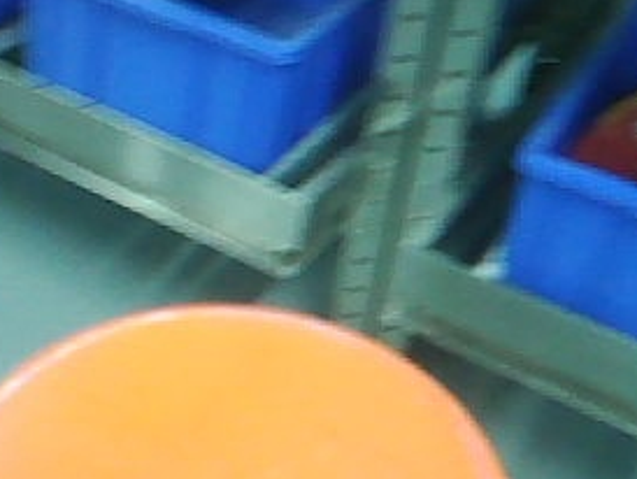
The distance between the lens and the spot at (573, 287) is 1.24 meters.
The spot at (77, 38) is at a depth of 1.37 meters.
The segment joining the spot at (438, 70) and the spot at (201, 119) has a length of 0.31 meters.
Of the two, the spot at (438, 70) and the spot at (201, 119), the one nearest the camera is the spot at (438, 70).
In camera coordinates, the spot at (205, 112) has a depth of 1.33 meters.
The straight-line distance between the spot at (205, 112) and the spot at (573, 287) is 0.45 meters.
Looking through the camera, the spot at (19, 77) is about 1.43 meters away.
